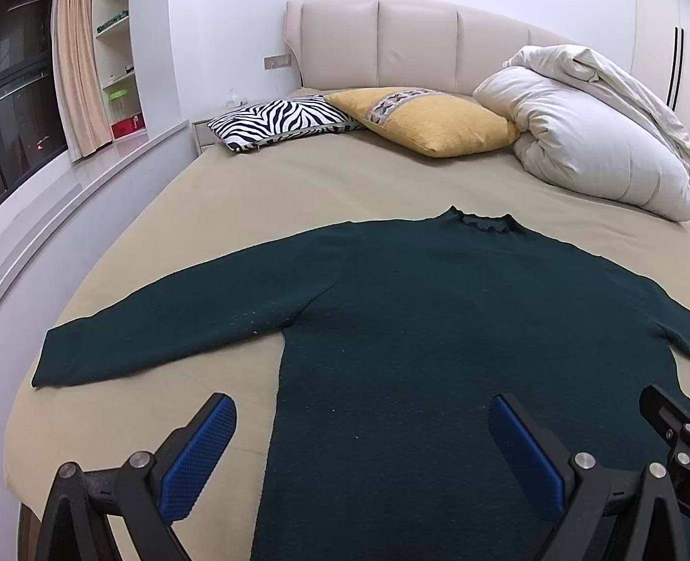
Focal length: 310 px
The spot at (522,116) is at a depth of 59.5 cm.
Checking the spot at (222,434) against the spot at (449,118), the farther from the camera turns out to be the spot at (449,118).
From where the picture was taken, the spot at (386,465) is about 18.4 cm away.
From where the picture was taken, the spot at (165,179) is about 144.6 cm away.
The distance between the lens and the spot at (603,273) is 33.5 cm.
